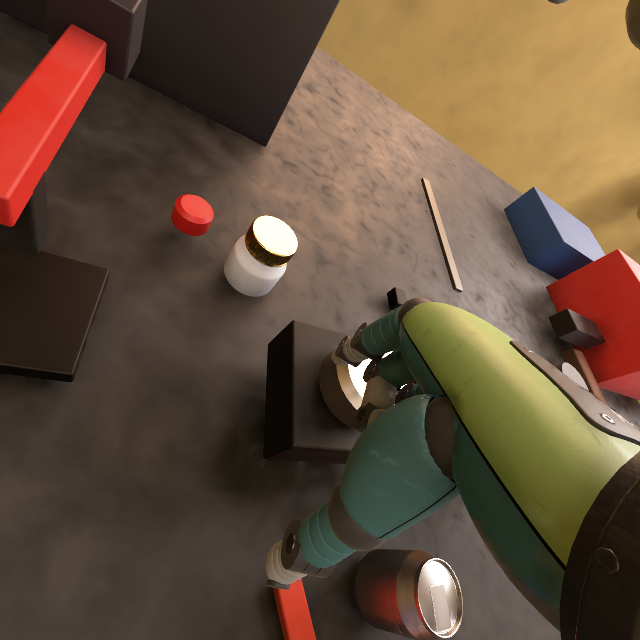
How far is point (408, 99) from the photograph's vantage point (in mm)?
1821

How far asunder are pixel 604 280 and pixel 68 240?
0.961 meters

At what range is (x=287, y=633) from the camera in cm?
23.6

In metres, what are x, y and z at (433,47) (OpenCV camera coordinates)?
(0.535, -1.285, 1.626)

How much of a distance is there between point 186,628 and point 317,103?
75.8cm

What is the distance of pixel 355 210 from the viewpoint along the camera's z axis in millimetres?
554

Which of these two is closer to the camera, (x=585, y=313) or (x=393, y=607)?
(x=393, y=607)

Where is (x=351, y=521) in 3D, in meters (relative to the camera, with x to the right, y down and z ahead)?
(0.010, 0.063, 0.109)

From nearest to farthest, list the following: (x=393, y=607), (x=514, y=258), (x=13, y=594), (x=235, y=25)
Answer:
(x=13, y=594)
(x=393, y=607)
(x=235, y=25)
(x=514, y=258)

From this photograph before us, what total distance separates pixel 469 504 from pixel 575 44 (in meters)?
2.377

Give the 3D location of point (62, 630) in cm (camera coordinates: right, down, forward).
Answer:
(-14.1, 17.0, 18.9)

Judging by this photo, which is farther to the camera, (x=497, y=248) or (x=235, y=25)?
(x=497, y=248)

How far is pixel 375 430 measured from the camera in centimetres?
10.2

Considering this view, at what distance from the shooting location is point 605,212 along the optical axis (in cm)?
255.7

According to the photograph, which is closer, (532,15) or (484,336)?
(484,336)

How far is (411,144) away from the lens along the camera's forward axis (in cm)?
83.0

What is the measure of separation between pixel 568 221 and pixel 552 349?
1.473ft

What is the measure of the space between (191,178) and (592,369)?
85.1cm

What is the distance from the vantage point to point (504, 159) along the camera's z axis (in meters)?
2.147

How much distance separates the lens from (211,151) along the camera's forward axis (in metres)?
0.436

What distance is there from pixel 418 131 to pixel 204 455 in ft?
3.083

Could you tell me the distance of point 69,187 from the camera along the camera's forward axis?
311 millimetres

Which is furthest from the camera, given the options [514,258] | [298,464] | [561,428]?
[514,258]
